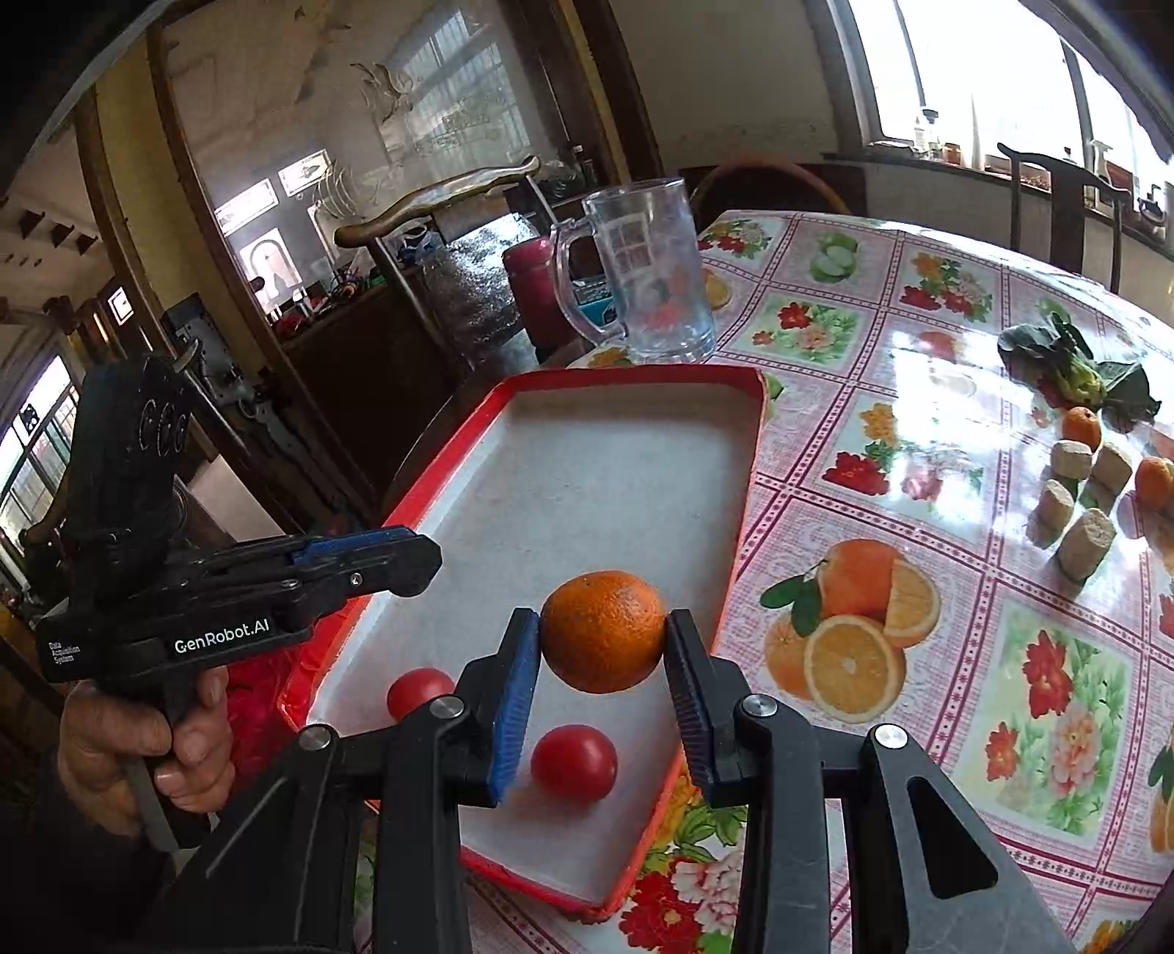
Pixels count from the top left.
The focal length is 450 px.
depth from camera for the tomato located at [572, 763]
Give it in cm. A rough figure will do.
14
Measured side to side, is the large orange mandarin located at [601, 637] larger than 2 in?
no
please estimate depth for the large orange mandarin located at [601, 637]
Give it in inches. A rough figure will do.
4
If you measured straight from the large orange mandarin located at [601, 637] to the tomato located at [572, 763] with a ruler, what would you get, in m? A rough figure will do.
0.07
